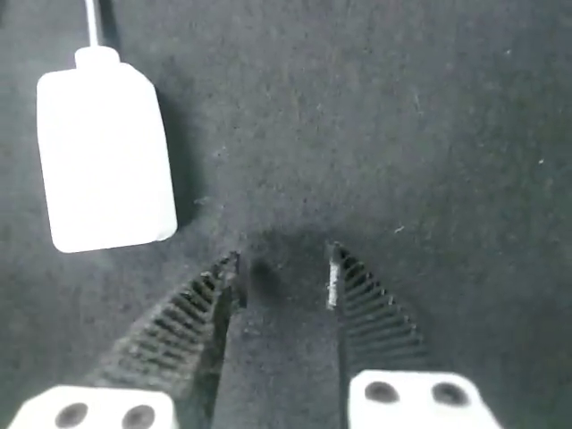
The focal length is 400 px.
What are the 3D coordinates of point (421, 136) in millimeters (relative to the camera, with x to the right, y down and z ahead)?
(45, -23, 131)

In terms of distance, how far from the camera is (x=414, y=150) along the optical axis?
0.431ft

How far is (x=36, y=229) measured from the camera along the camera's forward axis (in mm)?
138

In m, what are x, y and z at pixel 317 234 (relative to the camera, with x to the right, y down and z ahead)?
(0.012, 0.009, 0.135)

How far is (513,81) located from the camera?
128mm

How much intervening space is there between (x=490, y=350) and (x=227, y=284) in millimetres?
92

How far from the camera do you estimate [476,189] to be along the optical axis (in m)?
0.132

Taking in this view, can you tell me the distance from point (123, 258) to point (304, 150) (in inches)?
2.79

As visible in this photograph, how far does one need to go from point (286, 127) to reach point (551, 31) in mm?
88

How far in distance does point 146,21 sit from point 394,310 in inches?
4.53

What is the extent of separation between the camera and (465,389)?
0.246 feet

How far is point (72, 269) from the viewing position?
0.139m

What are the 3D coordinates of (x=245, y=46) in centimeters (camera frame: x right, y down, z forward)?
(-1.1, -5.2, 13.0)

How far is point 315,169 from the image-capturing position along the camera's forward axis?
0.436 ft

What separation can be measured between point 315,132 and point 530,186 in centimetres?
7.1

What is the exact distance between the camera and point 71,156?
11.4cm

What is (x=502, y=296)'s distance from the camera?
134 millimetres

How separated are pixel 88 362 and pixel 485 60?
165mm
